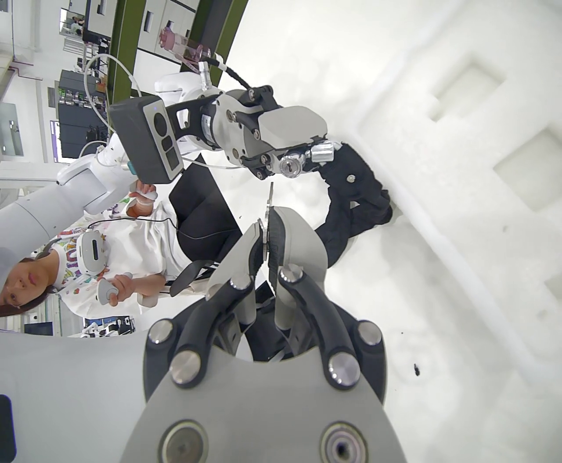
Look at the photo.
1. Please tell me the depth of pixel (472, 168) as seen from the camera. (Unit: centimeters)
About 17.0 centimeters
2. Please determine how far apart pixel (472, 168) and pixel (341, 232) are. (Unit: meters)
About 0.158 meters
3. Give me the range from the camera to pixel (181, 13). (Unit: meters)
About 1.302 meters
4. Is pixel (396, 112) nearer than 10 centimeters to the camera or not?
No
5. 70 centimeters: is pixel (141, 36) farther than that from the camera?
Yes
